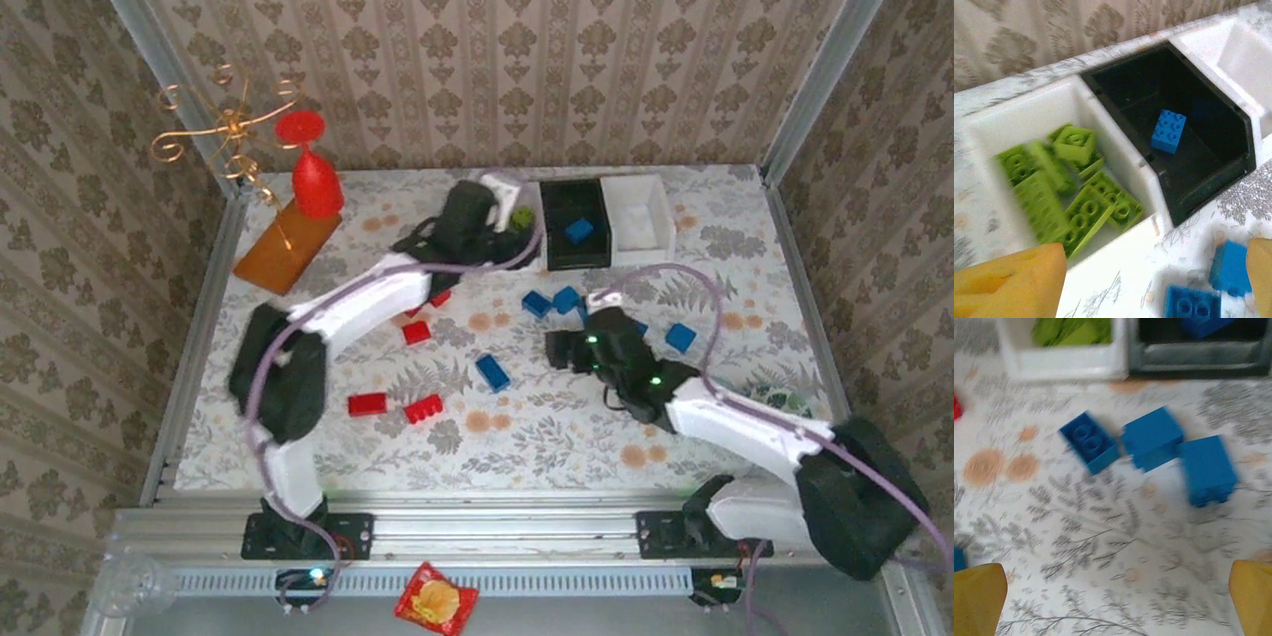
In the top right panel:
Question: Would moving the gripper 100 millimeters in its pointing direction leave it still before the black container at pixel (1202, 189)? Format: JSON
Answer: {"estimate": true}

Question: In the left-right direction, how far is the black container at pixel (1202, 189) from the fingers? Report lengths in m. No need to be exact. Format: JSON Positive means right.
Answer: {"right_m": 0.05}

